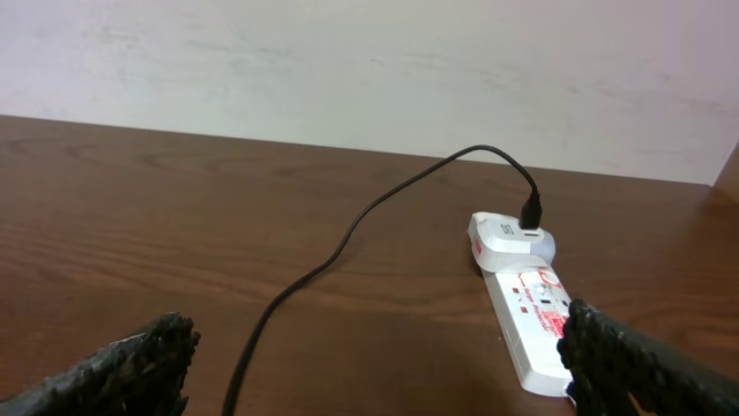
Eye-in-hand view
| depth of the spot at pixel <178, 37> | 545 mm. |
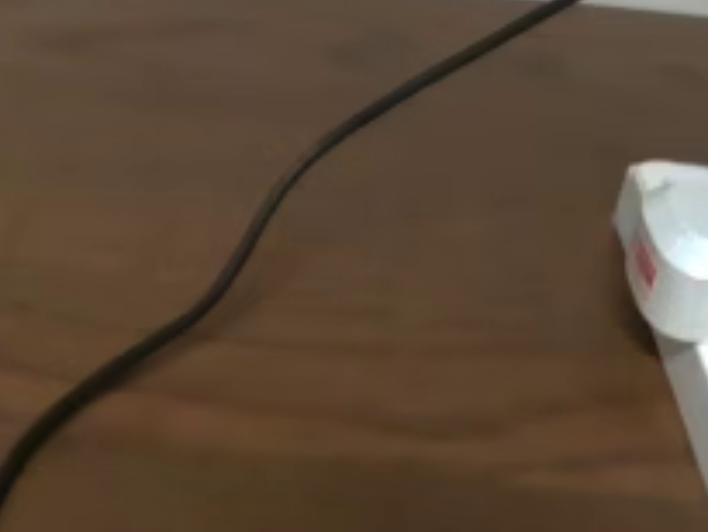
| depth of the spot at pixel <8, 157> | 439 mm. |
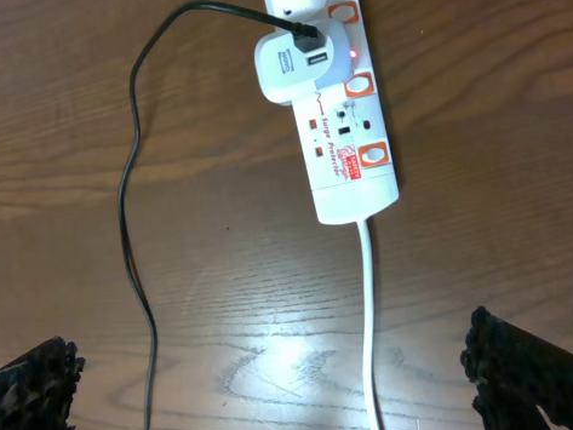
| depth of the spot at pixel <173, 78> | 359 mm. |
